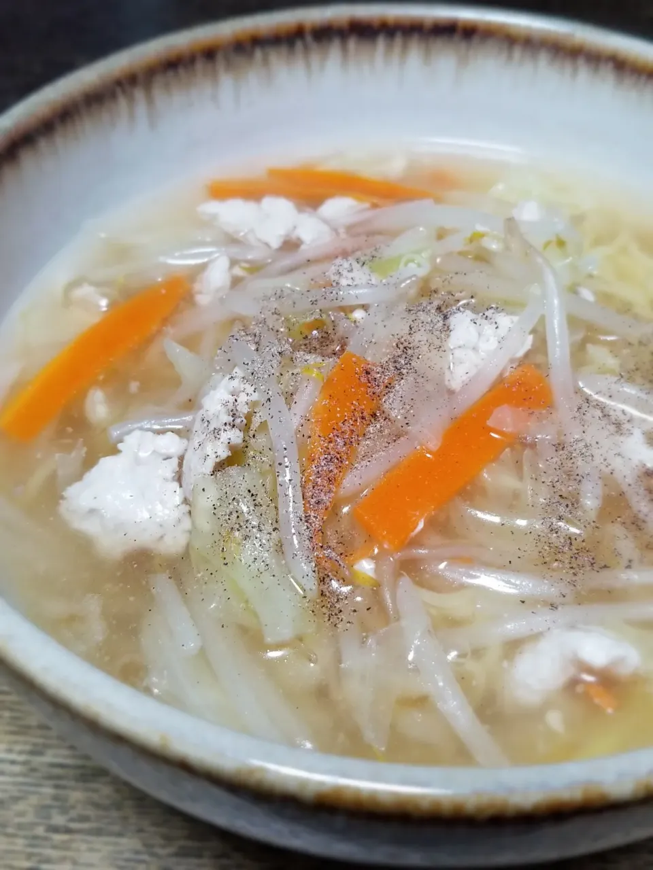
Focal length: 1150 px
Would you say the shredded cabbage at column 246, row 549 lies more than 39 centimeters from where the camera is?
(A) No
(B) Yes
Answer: (A) No
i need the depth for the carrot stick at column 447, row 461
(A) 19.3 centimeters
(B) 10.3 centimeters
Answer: (A) 19.3 centimeters
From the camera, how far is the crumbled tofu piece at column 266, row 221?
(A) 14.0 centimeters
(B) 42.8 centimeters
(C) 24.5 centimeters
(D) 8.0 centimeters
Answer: (C) 24.5 centimeters
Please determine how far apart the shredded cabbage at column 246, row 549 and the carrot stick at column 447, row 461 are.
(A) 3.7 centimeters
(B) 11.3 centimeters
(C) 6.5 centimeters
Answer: (A) 3.7 centimeters
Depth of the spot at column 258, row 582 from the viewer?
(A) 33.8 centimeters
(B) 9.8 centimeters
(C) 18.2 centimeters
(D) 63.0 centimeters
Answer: (C) 18.2 centimeters
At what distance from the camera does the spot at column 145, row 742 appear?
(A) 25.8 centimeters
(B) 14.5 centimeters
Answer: (B) 14.5 centimeters
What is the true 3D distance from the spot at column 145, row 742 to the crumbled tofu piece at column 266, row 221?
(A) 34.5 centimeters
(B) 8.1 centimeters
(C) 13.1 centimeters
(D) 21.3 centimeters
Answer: (C) 13.1 centimeters
